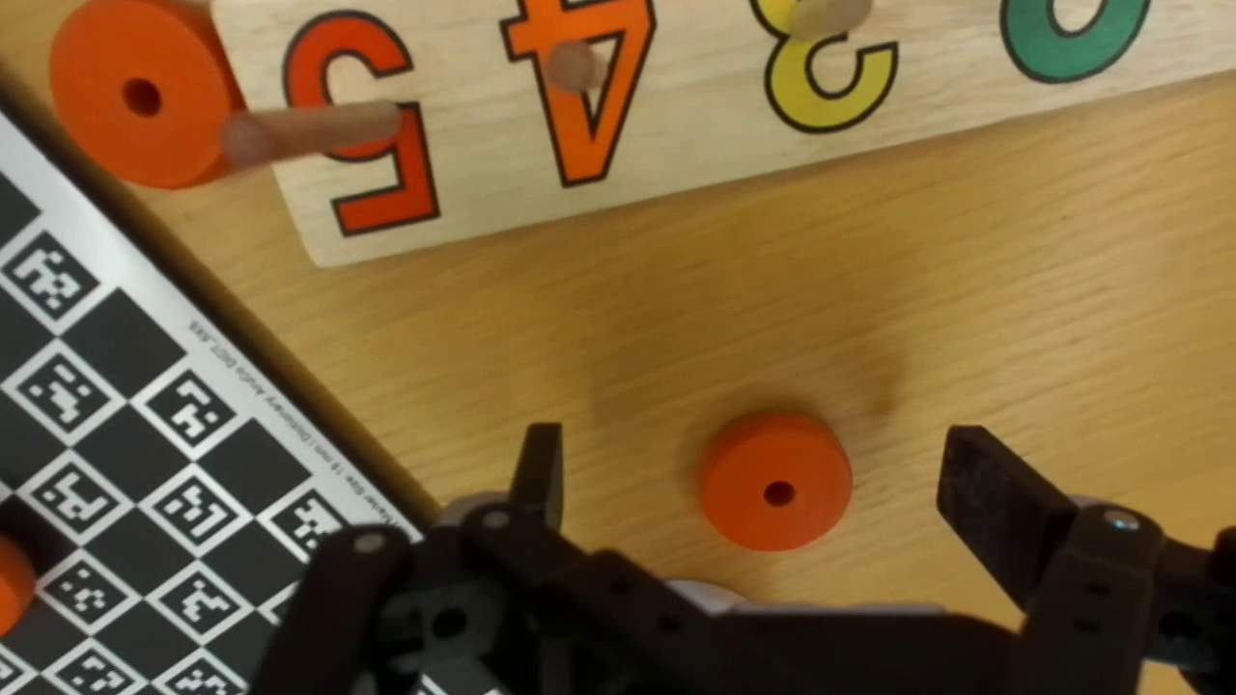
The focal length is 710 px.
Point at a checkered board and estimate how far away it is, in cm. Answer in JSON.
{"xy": [178, 484], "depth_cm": 17.3}
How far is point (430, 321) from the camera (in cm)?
16.6
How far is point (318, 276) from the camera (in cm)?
16.2
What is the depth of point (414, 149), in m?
0.14
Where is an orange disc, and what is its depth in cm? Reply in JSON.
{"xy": [774, 476], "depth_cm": 17.2}
